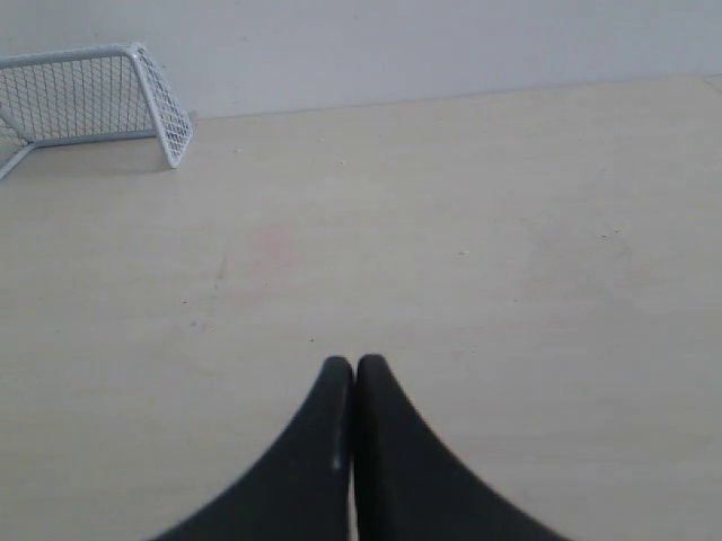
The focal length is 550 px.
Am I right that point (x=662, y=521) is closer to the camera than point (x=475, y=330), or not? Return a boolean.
True
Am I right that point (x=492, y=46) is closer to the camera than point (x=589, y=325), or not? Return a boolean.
False
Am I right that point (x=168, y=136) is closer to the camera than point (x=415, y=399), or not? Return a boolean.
False
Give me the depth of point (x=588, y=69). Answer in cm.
I'd say 63 cm.
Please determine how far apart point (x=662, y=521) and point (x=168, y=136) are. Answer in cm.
Estimated: 53 cm.
